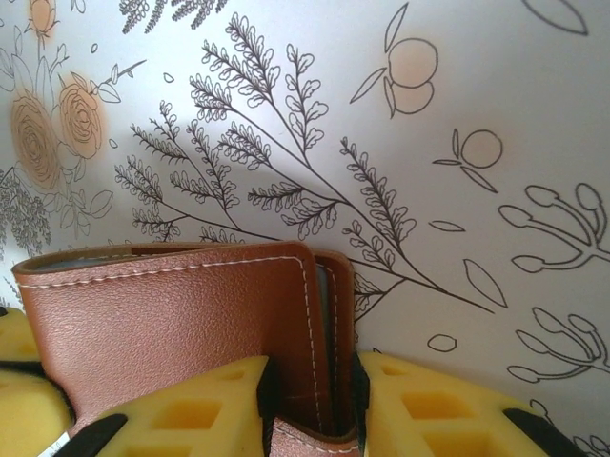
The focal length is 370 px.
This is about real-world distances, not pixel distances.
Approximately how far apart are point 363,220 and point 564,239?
3.7 cm

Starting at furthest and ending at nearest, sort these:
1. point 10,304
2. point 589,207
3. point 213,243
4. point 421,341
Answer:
1. point 10,304
2. point 213,243
3. point 421,341
4. point 589,207

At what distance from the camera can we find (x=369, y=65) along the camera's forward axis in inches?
2.88

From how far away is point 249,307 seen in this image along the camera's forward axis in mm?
86

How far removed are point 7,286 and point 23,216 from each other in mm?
71

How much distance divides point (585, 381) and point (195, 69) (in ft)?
0.36

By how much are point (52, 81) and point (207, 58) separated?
0.267 feet

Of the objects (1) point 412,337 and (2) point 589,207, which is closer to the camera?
(2) point 589,207

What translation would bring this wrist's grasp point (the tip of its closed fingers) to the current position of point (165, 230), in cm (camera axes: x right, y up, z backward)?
(-4.8, 3.5, -3.0)

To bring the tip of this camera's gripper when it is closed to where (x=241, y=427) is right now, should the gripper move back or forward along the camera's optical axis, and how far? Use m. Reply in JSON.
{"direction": "back", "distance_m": 0.031}

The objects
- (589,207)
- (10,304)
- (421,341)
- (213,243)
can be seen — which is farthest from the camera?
(10,304)

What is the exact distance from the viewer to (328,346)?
90 mm

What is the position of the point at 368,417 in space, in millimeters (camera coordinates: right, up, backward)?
(13, -40, -78)

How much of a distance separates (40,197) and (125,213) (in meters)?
0.07

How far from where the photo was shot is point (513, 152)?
0.06 meters

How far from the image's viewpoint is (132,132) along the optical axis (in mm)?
119

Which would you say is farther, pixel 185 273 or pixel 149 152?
pixel 149 152

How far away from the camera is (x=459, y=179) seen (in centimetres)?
7.0

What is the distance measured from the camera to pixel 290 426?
9.2cm

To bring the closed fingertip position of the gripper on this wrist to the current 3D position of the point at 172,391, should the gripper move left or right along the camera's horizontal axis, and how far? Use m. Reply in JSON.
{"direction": "left", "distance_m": 0.027}

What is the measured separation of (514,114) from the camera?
0.204ft

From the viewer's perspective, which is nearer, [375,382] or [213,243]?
[375,382]

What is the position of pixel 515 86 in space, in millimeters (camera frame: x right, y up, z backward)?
(34, 24, -61)

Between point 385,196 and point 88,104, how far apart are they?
0.11 metres

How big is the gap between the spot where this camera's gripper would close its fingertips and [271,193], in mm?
46

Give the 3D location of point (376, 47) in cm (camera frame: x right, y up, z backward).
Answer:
(1.3, 3.5, -7.2)

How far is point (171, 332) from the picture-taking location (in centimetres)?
9.0
